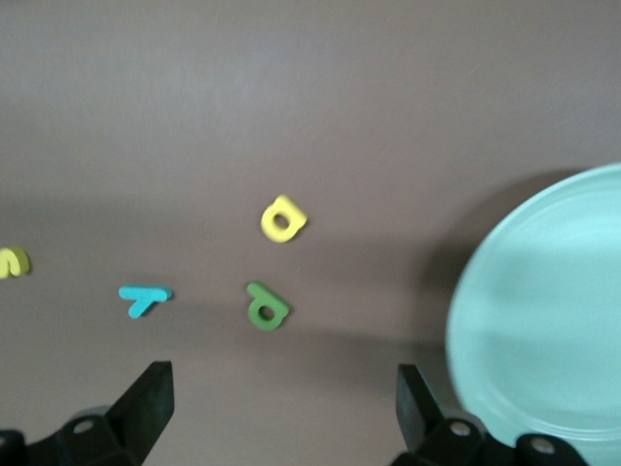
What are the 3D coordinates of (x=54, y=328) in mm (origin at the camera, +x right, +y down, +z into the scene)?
(-191, 71, 284)

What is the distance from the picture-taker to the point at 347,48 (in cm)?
23.2

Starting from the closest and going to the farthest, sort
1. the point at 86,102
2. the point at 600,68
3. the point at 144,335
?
the point at 600,68
the point at 86,102
the point at 144,335

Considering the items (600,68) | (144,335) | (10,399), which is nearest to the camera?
(600,68)

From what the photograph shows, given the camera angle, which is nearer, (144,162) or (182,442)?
(144,162)

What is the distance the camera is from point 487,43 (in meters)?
0.223

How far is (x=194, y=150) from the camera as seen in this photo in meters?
0.251

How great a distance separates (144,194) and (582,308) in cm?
29.4

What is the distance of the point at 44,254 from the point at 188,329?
11.7cm

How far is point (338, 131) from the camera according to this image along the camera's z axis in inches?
9.46

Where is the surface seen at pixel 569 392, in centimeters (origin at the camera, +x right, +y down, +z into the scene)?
(16.9, 10.4, 24.6)

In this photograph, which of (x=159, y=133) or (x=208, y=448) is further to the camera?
(x=208, y=448)

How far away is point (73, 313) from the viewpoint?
0.280m

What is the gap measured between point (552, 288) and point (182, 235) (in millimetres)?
243

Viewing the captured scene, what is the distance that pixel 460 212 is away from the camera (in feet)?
0.788

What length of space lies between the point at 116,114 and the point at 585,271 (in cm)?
31.7

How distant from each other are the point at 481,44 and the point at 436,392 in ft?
0.738

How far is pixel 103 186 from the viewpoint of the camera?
0.262m

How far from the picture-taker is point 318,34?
0.762 ft

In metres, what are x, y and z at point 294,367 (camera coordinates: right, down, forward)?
(-0.011, 0.095, 0.269)

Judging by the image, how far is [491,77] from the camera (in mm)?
226

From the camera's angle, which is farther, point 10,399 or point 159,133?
point 10,399

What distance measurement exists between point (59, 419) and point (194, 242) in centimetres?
18.5
